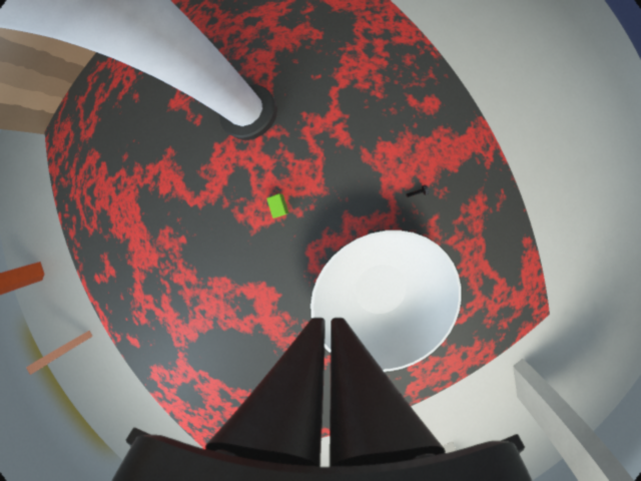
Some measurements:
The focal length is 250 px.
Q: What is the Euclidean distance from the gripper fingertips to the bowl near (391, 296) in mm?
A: approximately 282 mm
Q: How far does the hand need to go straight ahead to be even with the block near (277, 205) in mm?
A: approximately 241 mm
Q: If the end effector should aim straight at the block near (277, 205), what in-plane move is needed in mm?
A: left: 70 mm / up: 17 mm
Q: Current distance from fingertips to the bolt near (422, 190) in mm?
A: approximately 287 mm
